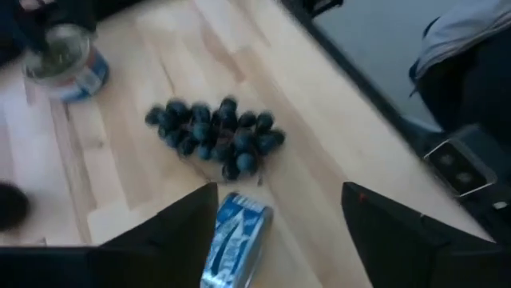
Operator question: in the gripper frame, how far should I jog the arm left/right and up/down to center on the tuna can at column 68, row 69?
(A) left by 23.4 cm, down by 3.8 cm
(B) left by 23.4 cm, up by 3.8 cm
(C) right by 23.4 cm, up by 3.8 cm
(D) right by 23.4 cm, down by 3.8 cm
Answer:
B
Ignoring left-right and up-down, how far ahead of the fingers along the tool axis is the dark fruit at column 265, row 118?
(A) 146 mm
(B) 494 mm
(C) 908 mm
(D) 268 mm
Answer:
A
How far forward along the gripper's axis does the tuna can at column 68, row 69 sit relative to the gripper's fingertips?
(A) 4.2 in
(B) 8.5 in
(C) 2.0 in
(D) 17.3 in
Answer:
B
